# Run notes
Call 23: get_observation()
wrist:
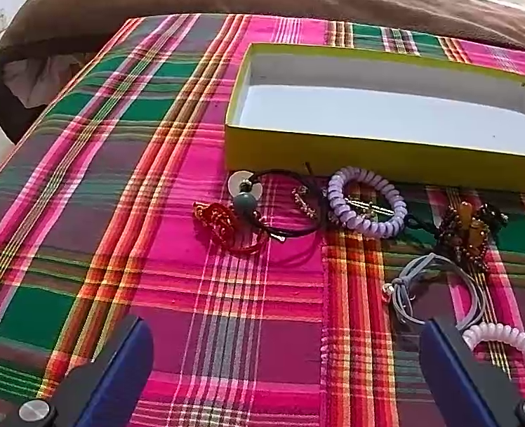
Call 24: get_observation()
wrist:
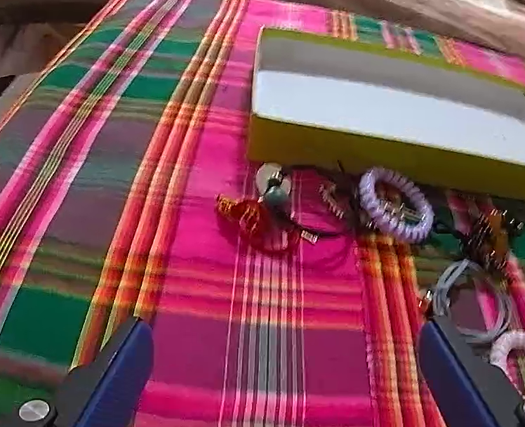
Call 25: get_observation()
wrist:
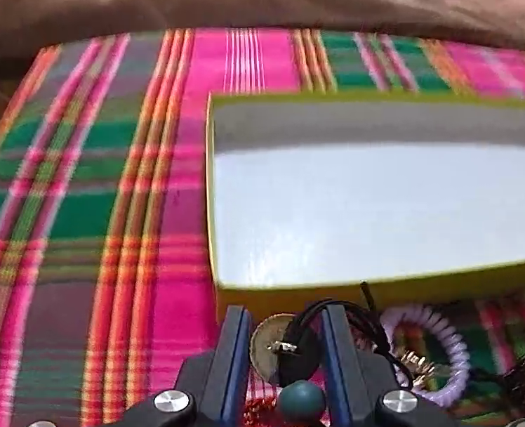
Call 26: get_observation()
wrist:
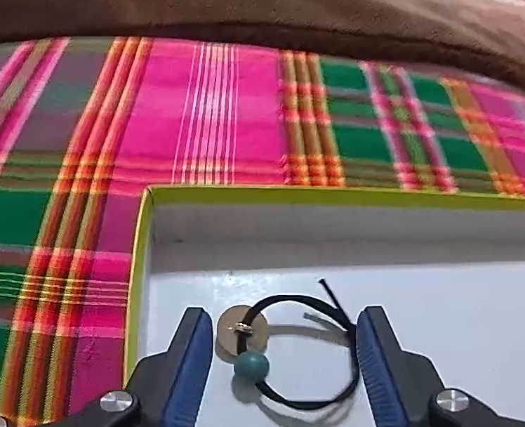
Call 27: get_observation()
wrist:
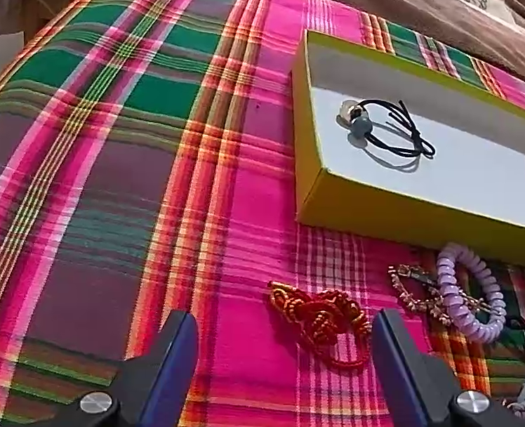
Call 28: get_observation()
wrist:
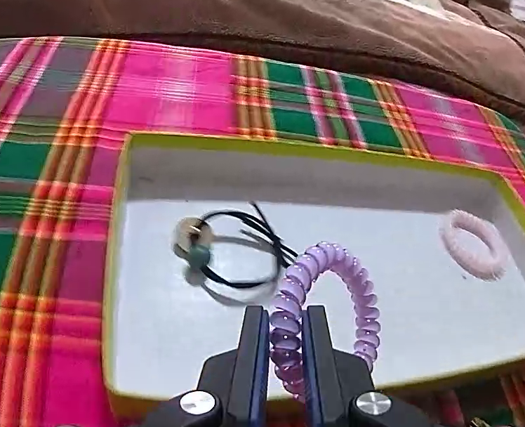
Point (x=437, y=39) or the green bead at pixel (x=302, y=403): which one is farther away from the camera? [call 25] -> Of point (x=437, y=39) and the green bead at pixel (x=302, y=403), the one farther from the camera is point (x=437, y=39).
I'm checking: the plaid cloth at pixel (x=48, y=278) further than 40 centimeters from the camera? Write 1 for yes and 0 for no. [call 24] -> 0
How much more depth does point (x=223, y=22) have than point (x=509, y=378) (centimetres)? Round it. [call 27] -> Along the depth axis, point (x=223, y=22) lies beyond point (x=509, y=378) by 15 centimeters.
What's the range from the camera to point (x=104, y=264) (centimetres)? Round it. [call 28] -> As far as I can tell, point (x=104, y=264) is 21 centimeters from the camera.
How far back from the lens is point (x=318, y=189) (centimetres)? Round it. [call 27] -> The distance from the camera to point (x=318, y=189) comes out to 19 centimeters.
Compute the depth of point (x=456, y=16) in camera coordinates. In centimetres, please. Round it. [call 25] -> The z-distance from the camera to point (x=456, y=16) is 70 centimeters.
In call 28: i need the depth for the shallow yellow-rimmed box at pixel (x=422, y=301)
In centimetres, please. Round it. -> The z-distance from the camera to the shallow yellow-rimmed box at pixel (x=422, y=301) is 24 centimeters.
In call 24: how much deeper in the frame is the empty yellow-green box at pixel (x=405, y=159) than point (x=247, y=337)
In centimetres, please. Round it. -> The depth of the empty yellow-green box at pixel (x=405, y=159) minus the depth of point (x=247, y=337) comes out to 7 centimeters.
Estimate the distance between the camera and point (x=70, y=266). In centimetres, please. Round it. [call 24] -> The z-distance from the camera to point (x=70, y=266) is 19 centimeters.
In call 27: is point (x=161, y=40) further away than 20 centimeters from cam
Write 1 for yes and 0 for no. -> 1
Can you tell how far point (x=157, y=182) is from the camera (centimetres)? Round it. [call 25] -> The estimated depth of point (x=157, y=182) from the camera is 26 centimeters.
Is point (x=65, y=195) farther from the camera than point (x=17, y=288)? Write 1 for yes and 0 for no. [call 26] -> 1
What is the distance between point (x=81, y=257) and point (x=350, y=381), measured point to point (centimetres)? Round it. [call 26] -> Point (x=81, y=257) and point (x=350, y=381) sit about 13 centimeters from each other.
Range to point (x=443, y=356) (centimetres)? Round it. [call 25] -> As far as I can tell, point (x=443, y=356) is 19 centimeters from the camera.
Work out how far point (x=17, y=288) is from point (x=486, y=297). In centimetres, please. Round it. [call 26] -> The distance from point (x=17, y=288) to point (x=486, y=297) is 23 centimeters.
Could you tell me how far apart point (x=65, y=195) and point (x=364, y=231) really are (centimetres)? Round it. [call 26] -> The 3D distance between point (x=65, y=195) and point (x=364, y=231) comes to 15 centimeters.
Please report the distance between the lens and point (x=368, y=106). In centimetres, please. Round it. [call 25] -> Looking through the camera, point (x=368, y=106) is about 29 centimeters away.
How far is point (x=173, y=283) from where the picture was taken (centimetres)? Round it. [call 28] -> The estimated depth of point (x=173, y=283) from the camera is 21 centimeters.
